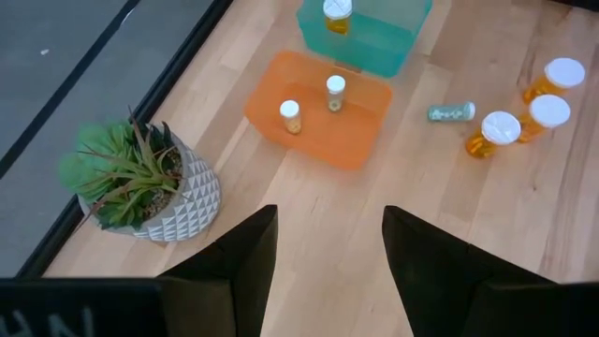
Moving forward 15cm along where it's aimed, does the hand stay short of the round white cap located at column 549, row 108? True or false? -> true
Distance the end effector must still advance to come level with the orange bin located at column 335, row 139? A rough figure will do. -> 37cm
how far up or down should you move the gripper, in its own frame, to line up on the teal bin located at column 375, row 51? A rough figure will do. -> up: 7cm
Distance from the jaw tips to the teal bin located at column 375, row 51 along the approach axis? A rough figure will do. -> 39cm
teleop check: sideways distance from claw to the round white cap located at column 549, row 108? A rough figure will do. -> right: 31cm
